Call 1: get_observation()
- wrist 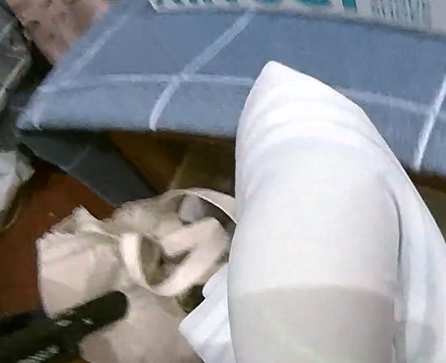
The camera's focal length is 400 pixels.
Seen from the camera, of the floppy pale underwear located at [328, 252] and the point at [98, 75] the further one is the point at [98, 75].
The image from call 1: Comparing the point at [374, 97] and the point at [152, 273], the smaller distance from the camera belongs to the point at [374, 97].
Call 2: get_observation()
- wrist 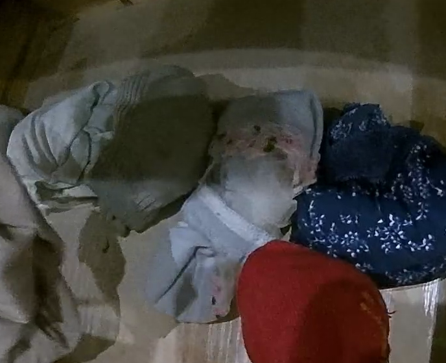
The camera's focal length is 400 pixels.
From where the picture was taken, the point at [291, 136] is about 0.172 m away.
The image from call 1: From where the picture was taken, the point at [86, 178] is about 0.407 m away.
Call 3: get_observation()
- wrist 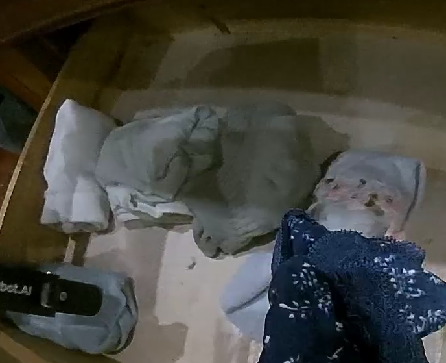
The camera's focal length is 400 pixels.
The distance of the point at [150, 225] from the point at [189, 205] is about 0.062 m.
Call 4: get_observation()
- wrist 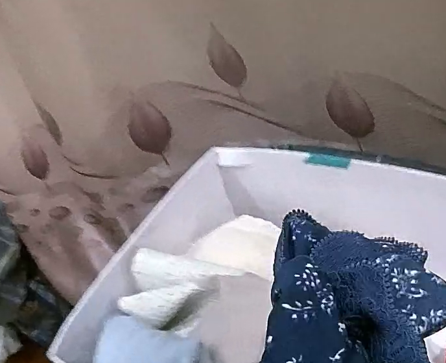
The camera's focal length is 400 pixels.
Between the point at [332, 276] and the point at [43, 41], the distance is 0.564 m.
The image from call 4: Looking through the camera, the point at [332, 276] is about 0.113 m away.
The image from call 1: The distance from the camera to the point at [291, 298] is 0.072 m.
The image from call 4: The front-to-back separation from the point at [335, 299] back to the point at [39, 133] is 0.538 m.
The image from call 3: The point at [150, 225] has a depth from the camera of 0.288 m.
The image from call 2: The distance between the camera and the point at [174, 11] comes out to 0.288 m.
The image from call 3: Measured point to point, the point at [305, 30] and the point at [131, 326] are 0.256 m apart.
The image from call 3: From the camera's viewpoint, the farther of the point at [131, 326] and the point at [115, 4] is the point at [131, 326].
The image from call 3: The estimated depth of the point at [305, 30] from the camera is 0.303 m.
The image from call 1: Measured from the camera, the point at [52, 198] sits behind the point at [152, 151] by 0.654 m.
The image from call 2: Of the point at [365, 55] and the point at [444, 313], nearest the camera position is the point at [444, 313].
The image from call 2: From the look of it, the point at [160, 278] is 0.215 m from the camera.
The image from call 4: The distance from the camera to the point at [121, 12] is 0.488 m.
